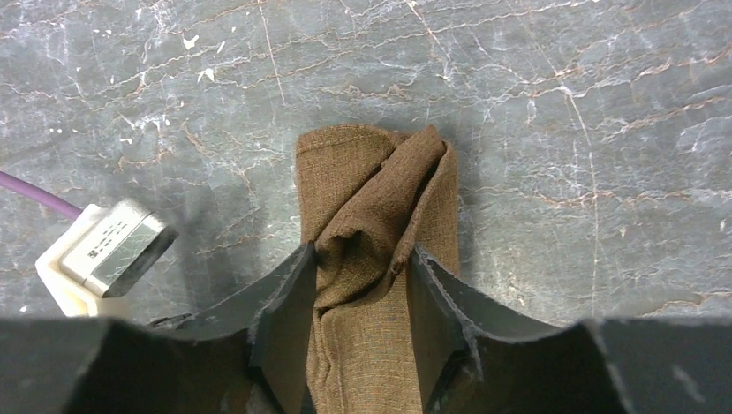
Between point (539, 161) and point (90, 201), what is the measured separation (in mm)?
283

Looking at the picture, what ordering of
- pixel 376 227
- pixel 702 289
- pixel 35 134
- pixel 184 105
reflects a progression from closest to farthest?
1. pixel 376 227
2. pixel 702 289
3. pixel 184 105
4. pixel 35 134

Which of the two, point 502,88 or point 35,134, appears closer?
point 502,88

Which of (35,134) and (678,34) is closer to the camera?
(678,34)

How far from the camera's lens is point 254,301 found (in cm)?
8.8

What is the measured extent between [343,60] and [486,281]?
142mm

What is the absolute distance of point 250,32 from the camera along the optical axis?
227 millimetres

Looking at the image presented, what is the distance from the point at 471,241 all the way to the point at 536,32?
0.358ft

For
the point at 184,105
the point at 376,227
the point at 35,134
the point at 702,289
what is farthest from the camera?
the point at 35,134

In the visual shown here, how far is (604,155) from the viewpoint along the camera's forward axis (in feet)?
0.598

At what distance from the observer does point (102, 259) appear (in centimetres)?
15.8

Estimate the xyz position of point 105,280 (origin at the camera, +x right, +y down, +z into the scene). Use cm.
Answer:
(-10.8, 3.1, 15.7)

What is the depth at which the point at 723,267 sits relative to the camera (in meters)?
0.171

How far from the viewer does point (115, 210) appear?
0.171 meters

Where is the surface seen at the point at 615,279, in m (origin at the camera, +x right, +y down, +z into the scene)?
(0.119, 0.035, 0.182)

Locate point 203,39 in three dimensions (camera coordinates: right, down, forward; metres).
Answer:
(-0.101, -0.104, 0.235)

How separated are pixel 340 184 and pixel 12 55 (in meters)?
0.275

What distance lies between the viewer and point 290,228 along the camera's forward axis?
0.222 meters

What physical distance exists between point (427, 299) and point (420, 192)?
0.255 ft

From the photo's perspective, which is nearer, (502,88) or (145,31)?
(502,88)

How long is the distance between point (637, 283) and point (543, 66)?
11.4 centimetres

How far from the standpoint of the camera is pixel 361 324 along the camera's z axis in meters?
0.184

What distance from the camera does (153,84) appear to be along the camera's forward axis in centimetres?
24.4
